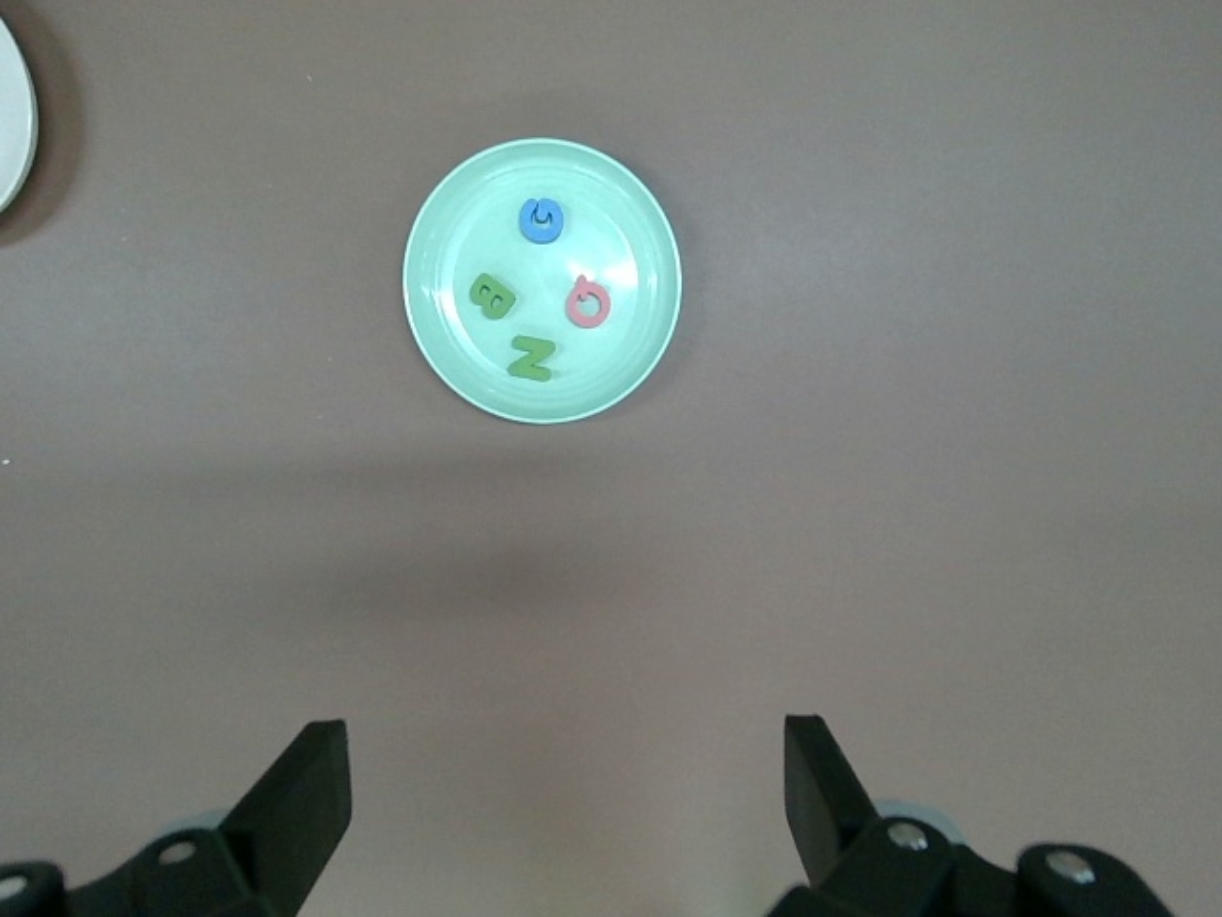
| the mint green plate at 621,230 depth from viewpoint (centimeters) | 53.4 |
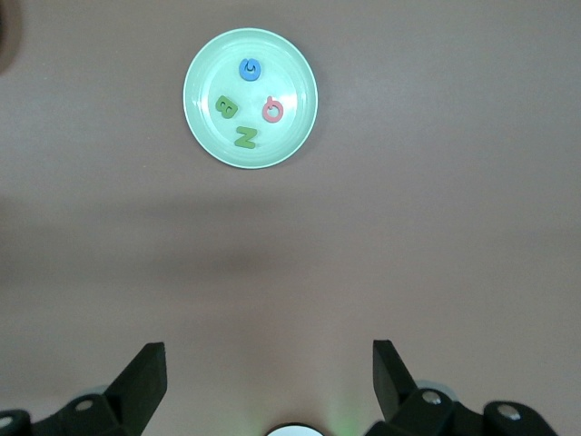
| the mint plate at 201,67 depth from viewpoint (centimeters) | 51.3 |
